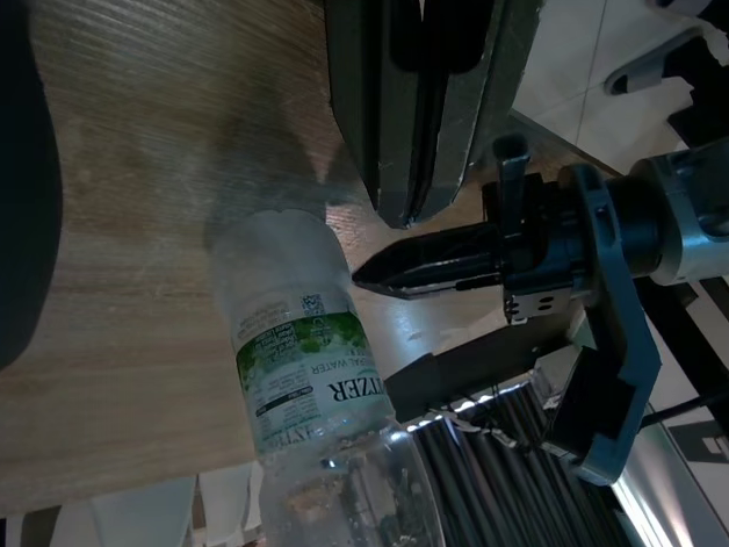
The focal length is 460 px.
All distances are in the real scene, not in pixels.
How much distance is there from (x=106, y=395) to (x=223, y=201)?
0.639ft

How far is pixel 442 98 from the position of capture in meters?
0.068

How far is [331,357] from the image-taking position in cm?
15.6

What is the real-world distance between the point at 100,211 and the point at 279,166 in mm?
62

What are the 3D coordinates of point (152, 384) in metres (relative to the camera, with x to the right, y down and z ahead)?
(-0.138, 0.073, 0.302)

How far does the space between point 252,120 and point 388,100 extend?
0.088 metres

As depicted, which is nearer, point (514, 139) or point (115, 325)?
point (514, 139)

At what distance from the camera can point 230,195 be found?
0.171 m

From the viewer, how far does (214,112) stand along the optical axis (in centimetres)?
13.7

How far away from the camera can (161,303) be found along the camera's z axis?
22.0 centimetres

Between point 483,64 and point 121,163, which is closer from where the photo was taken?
point 483,64

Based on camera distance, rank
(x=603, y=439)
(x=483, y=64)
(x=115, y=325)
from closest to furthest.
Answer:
(x=483, y=64) < (x=603, y=439) < (x=115, y=325)

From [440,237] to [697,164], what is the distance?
0.342ft

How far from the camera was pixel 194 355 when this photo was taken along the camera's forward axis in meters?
0.284

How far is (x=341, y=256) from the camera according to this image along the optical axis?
0.196 meters

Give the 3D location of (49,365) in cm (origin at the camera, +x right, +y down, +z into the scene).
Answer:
(-16.1, 4.7, 23.6)

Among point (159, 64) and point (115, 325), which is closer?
point (159, 64)

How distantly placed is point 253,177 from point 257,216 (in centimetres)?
2.3

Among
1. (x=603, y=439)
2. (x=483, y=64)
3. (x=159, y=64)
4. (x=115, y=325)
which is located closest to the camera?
(x=483, y=64)

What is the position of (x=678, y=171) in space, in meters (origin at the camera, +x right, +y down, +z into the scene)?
(0.127, -0.041, 0.186)

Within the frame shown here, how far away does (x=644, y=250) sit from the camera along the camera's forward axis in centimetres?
19.7

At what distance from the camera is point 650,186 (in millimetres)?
193
